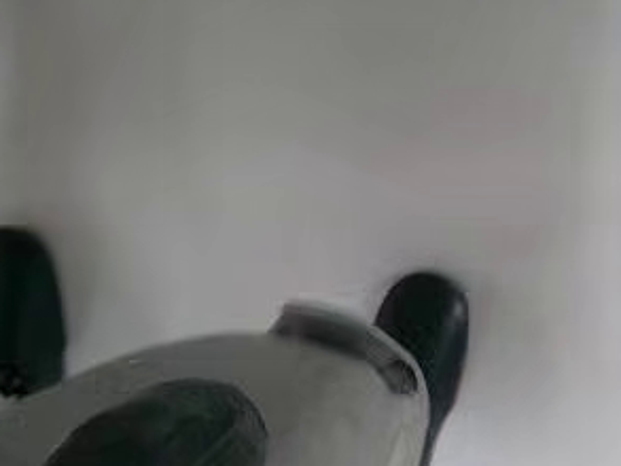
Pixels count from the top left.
distance point (598, 386) and point (535, 242)
(Unit: millimetres) No need to be exact. Reply in plain English.
It's about 108 millimetres.

What's the camera's distance to point (403, 259)? (Unit: millimetres) No need to be exact. Reply in plain English.
The depth is 595 millimetres.

How far off is point (452, 401) from point (579, 22)? (Unit: millimetres) No need to be exact. Reply in plain English.
I'd say 271 millimetres.

need distance point (600, 337) to point (579, 106)
(Unit: millimetres) No need to be exact. Reply in plain English.
158 millimetres

Estimate how far from the lens point (535, 242) is. (Unit: millimetres) No need to be exact. Reply in plain English.
Point (535, 242) sits about 577 millimetres away.

